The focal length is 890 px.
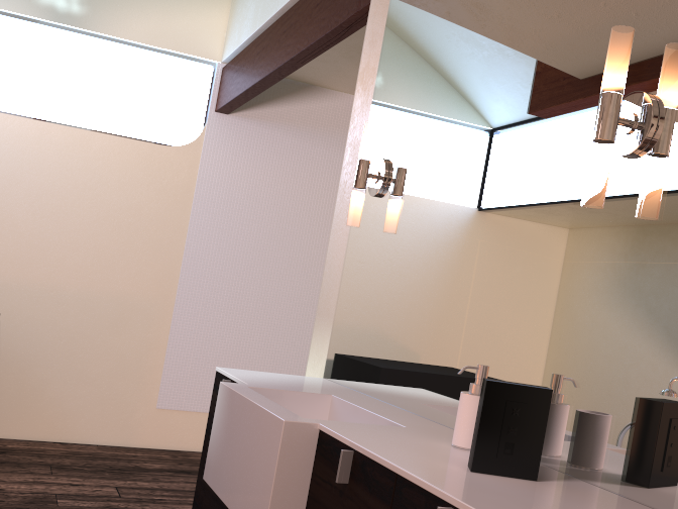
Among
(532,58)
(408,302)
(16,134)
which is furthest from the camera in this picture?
(16,134)

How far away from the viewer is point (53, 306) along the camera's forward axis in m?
5.55

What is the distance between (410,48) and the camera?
2.81 metres

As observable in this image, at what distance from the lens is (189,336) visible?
5822 mm

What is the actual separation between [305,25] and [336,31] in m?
0.44

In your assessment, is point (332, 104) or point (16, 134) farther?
point (332, 104)

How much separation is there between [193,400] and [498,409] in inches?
179

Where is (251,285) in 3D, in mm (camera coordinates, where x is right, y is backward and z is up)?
(-575, -5957, -206)

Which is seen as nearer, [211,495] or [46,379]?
[211,495]

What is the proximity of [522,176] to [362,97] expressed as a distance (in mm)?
1275

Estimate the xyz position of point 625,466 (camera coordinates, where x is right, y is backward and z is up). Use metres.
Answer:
(0.49, -1.49, -0.36)

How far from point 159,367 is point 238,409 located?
3695 mm

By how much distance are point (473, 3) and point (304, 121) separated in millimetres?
3710

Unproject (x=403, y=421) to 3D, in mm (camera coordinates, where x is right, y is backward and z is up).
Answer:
(152, -2095, -396)

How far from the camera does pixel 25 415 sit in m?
5.50

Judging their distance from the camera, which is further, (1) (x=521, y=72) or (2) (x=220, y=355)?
(2) (x=220, y=355)

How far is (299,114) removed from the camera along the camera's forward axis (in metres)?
6.08

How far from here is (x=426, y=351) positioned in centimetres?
228

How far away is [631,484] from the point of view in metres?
1.47

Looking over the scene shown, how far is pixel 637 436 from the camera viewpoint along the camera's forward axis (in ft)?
4.83

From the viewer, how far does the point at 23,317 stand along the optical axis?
5.49 meters

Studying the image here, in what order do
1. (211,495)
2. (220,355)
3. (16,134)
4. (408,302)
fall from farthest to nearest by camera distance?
1. (220,355)
2. (16,134)
3. (211,495)
4. (408,302)

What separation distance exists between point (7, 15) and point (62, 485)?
282 cm
